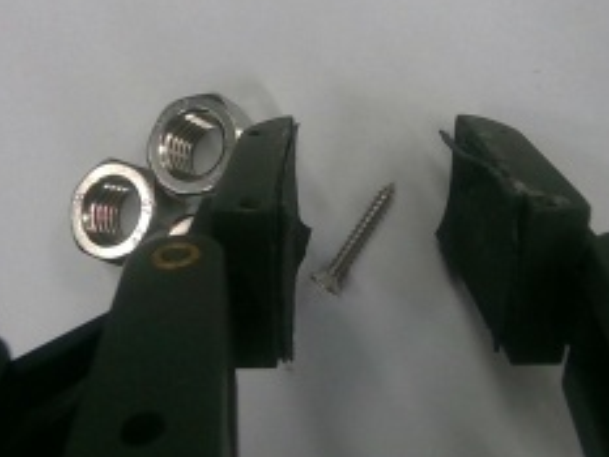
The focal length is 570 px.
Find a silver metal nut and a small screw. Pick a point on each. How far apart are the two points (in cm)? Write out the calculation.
Silver metal nut: at (202, 124), depth ~ 11.8 cm
Small screw: at (328, 275), depth ~ 11.0 cm
Gap across the image ~ 4.0 cm
Depth gap = 11.8 - 11.0 = 0.8 cm
Straight-line distance = sqrt(gap across the image**2 + depth gap**2) = sqrt(4.0**2 + 0.8**2) = 4.1 cm
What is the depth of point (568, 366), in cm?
7.4
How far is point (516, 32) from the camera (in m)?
0.110
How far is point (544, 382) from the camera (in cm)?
9.8
